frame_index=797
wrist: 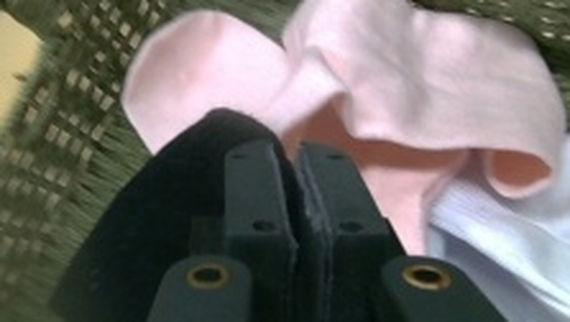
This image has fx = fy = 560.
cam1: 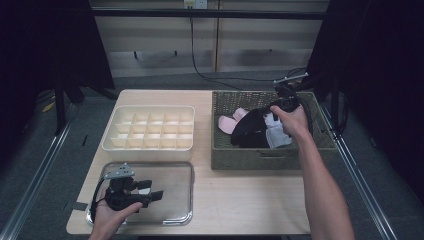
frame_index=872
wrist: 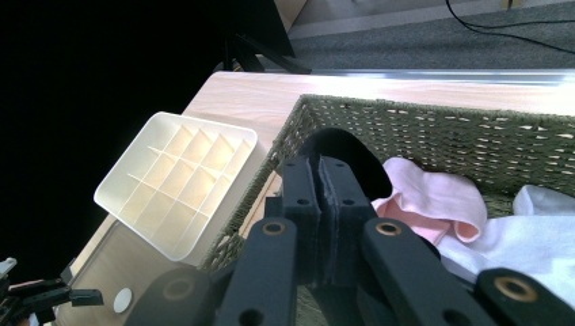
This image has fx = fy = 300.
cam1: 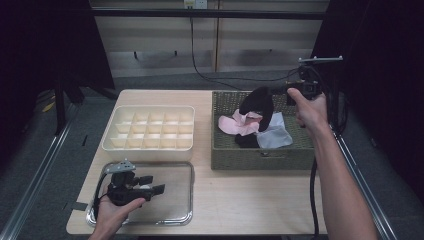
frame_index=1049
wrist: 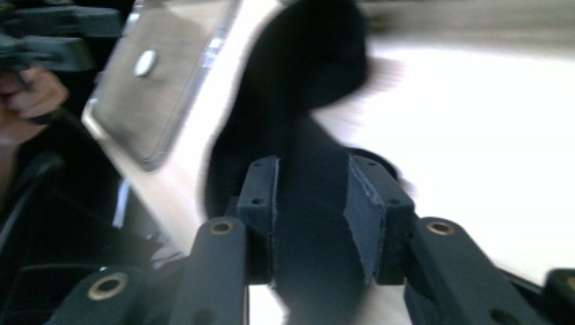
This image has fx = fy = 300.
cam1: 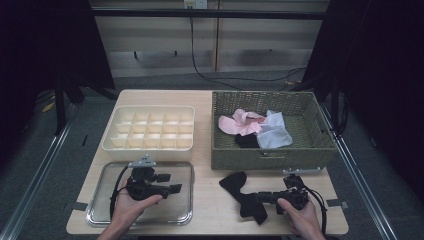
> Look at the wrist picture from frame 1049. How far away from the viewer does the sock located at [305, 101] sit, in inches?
7.0 in.
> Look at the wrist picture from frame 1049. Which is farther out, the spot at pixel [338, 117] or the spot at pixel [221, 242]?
The spot at pixel [338, 117].
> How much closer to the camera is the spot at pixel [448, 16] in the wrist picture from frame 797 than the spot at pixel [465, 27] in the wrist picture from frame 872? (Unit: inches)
40.6 in.
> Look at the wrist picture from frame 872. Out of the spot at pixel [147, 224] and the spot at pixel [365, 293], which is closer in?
The spot at pixel [365, 293].
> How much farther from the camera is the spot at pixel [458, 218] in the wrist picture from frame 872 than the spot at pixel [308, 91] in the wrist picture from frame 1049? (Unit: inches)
3.2 in.
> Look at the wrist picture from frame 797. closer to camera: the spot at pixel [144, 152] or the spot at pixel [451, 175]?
The spot at pixel [451, 175].
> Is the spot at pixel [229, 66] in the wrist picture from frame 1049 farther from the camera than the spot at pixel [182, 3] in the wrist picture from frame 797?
No.
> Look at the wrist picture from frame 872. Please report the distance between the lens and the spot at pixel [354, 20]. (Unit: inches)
65.6 in.
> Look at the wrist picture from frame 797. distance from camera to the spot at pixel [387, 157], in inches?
8.0 in.
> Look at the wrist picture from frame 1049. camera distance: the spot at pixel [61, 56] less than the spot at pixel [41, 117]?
Yes.
